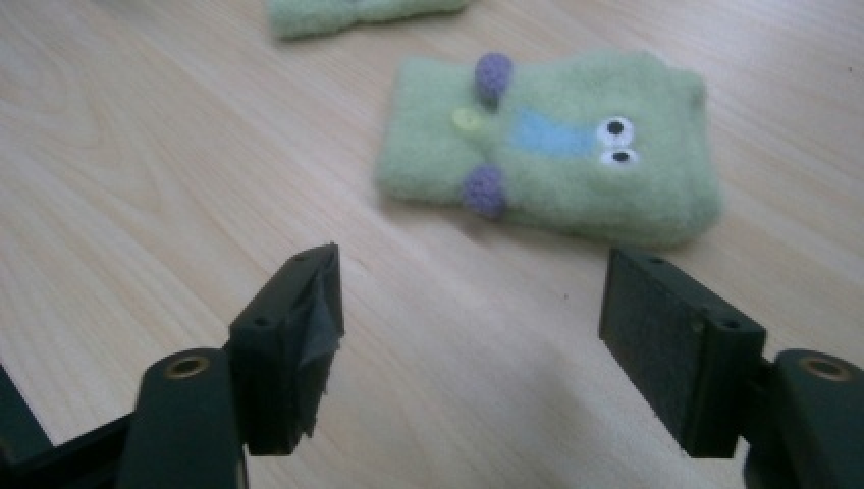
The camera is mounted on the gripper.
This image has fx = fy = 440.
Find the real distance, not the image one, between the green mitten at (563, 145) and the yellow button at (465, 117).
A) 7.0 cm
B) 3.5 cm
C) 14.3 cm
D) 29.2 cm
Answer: B)
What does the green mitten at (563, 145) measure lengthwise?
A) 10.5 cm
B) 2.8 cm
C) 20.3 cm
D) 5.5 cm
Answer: A)
